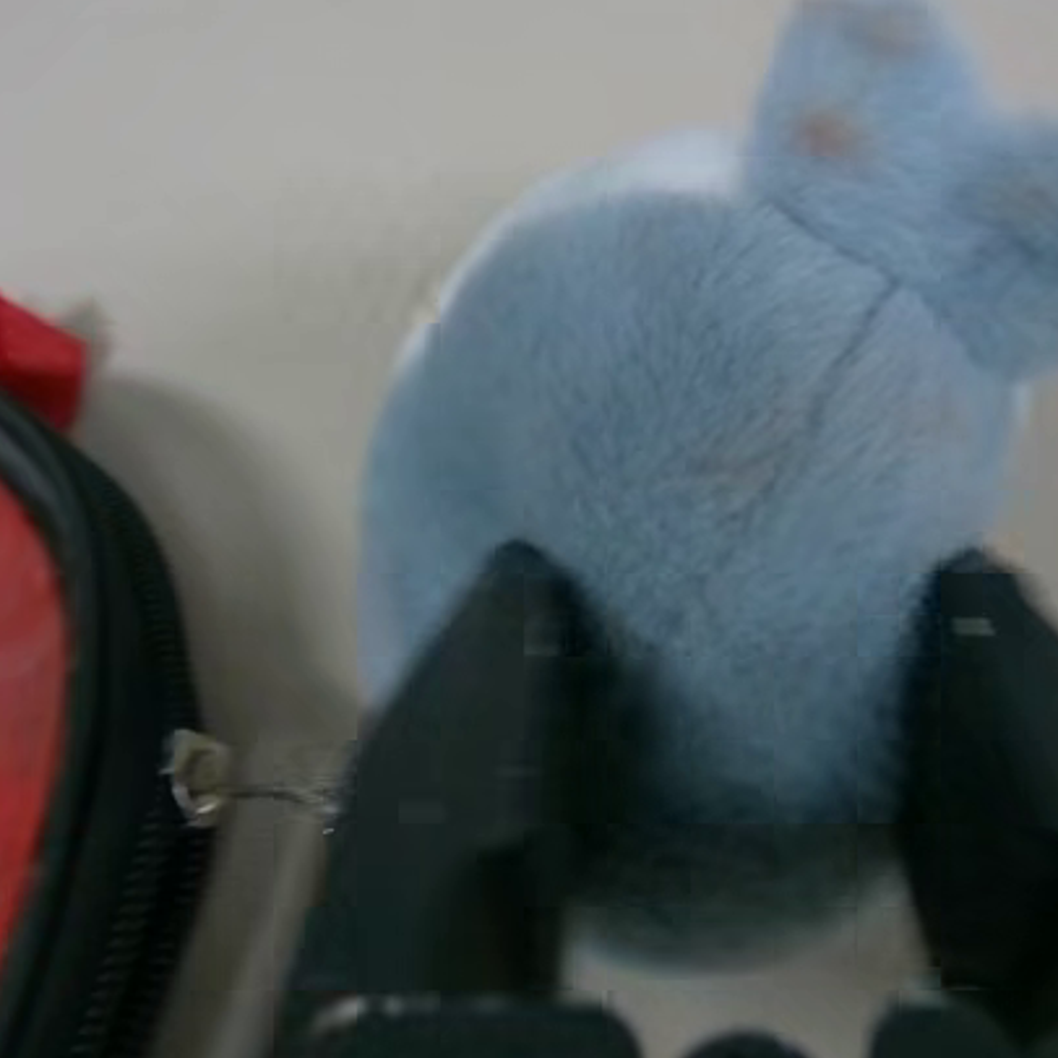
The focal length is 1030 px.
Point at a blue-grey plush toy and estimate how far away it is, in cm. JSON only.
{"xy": [725, 371], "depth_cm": 7.9}
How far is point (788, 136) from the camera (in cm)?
8.5
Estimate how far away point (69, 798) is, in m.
0.13
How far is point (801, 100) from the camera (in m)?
0.09
